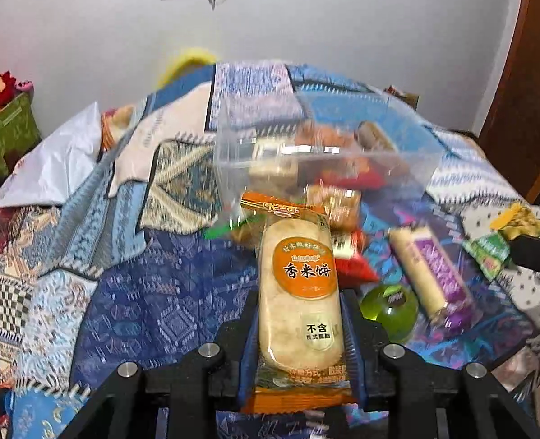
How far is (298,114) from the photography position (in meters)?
0.447

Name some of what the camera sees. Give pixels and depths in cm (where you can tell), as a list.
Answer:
- green jelly cup [388,310]: 15.5 cm
- purple-wrapped roll [434,270]: 19.5 cm
- clear plastic box [230,171]
- rice cracker packet [300,288]: 10.4 cm
- green box [9,135]

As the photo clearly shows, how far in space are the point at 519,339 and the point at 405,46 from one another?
168.0 cm

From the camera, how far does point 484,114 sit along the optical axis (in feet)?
5.219

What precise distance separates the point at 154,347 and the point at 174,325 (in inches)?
0.98

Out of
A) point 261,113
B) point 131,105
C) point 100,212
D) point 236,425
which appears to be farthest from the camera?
point 131,105

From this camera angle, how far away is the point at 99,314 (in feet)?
0.698

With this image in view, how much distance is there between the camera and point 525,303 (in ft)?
0.578

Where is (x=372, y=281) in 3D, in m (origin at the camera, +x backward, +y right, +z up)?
(-0.181, 0.071, -0.044)

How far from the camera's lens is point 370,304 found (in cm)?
16.7

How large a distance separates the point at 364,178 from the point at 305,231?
18.5 cm

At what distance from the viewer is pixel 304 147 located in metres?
0.294

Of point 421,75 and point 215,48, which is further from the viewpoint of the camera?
point 421,75

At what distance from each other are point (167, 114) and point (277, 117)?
0.212m

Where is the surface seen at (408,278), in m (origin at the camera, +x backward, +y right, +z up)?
(-0.215, 0.120, -0.051)

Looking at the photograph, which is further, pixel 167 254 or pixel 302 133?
pixel 302 133

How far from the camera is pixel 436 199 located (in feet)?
1.010

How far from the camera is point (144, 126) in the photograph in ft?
1.524
